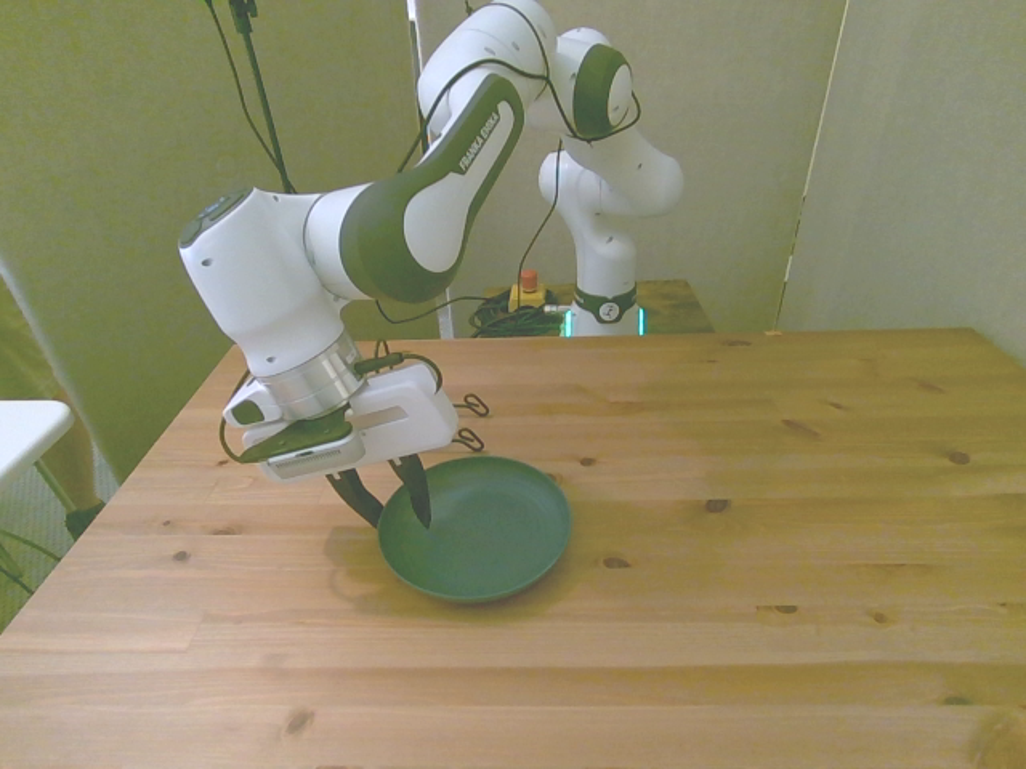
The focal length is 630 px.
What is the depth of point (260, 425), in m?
0.560
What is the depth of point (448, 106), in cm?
58.4
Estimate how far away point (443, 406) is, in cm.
55.8
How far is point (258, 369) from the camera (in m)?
0.510
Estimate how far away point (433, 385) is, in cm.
54.5
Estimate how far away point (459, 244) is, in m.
0.504
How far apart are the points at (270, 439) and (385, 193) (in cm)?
26.2
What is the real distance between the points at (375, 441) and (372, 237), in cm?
19.1
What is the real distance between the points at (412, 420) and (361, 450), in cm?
6.4
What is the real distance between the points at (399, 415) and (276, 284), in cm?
15.0
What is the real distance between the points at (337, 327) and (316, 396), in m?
0.060
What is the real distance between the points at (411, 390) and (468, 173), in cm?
18.7
